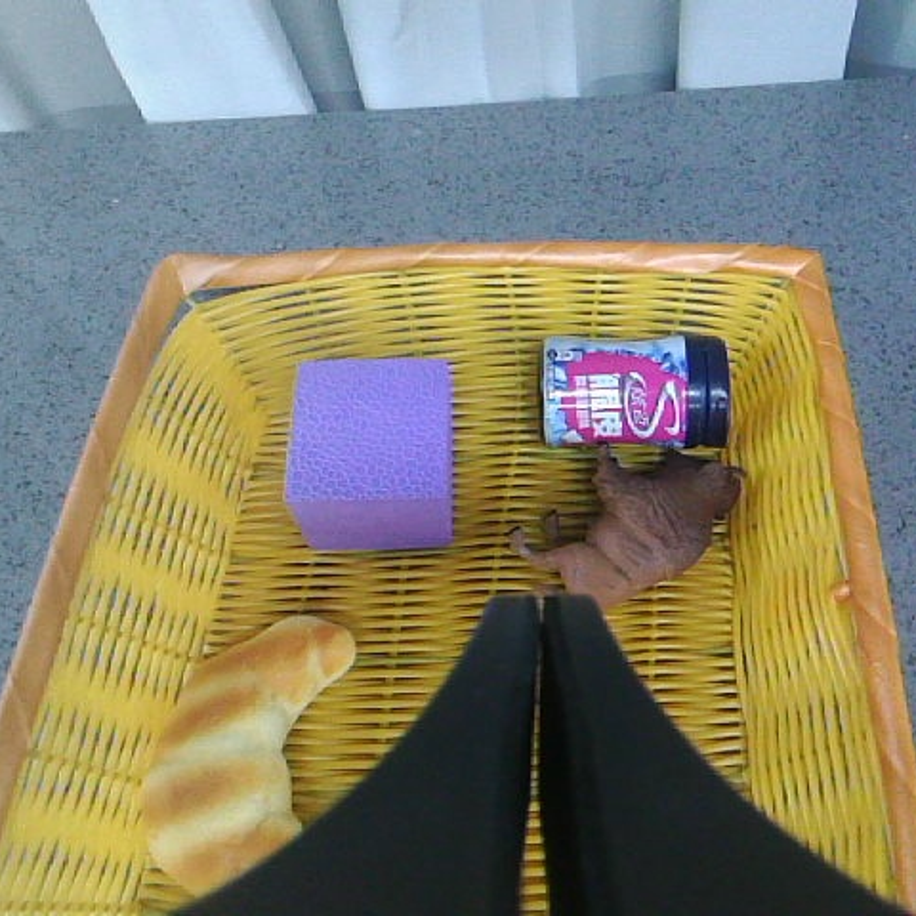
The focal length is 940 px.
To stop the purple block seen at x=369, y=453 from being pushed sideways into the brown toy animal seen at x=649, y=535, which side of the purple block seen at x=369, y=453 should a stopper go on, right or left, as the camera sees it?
Right.
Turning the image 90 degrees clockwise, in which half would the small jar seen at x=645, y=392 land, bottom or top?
Bottom.
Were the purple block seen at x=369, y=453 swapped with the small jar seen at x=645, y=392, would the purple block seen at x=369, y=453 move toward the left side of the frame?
No.
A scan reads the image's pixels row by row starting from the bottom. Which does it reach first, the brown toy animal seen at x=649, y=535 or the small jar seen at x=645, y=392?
The brown toy animal.
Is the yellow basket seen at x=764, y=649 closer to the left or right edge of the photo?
Right.
